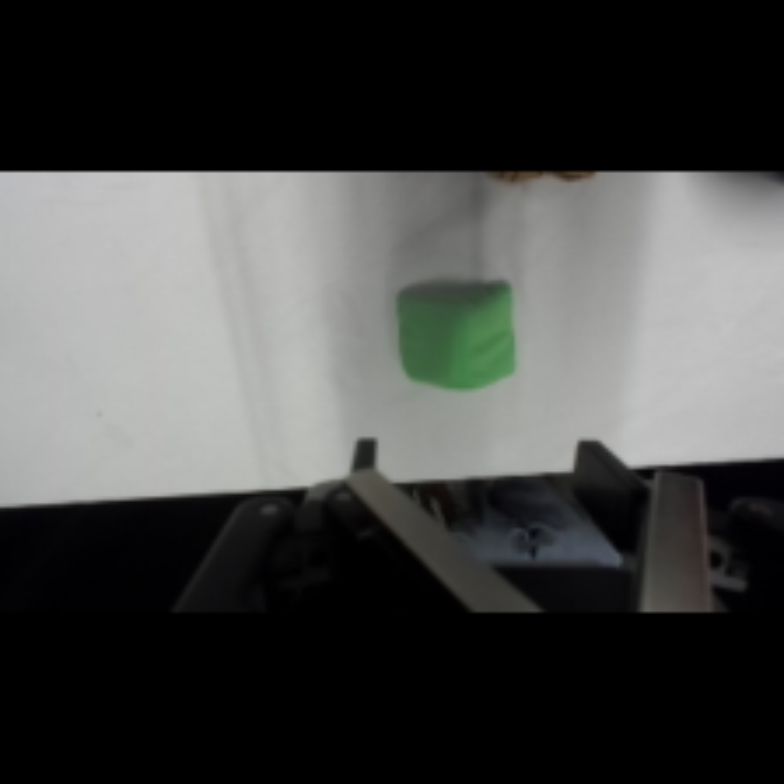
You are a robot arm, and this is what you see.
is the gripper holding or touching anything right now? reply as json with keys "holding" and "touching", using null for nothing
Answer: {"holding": null, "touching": null}
What's the distance from my viewpoint to the thing located at <456, 334>, in inches? Tell me briefly.
Answer: Close to 13.3 inches.
The thing located at <456, 334> width, in inches? Answer in a sentence.
Answer: It measures about 3.9 inches.
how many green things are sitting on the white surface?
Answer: just one
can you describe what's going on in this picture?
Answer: a robot gripper with its jaws open is at the bottom of the view, facing a white surface with a soft-looking green block on it. there are soft shadows across the surface, and a bit of something brown peeks in at the top edge. black bars fill the top and bottom of the image.
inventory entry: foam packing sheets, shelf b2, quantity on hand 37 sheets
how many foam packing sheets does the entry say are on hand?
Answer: 37 sheets
